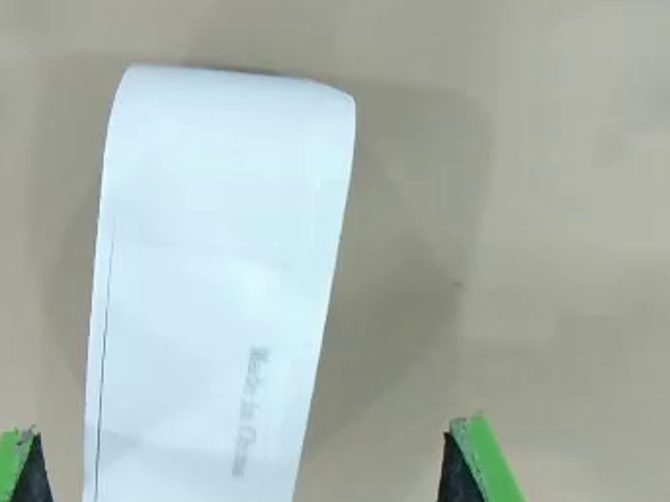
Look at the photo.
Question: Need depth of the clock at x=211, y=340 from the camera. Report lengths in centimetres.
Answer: 13.3 centimetres

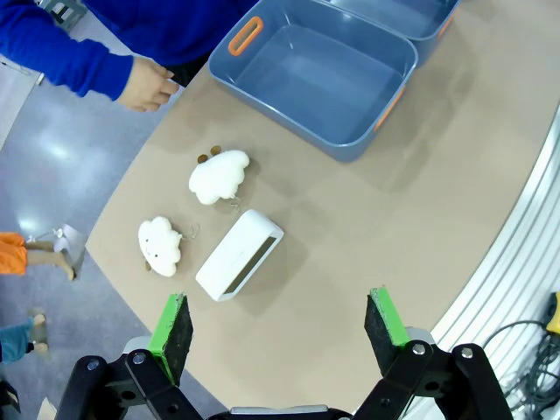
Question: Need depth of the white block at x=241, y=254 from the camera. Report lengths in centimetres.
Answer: 42.0 centimetres

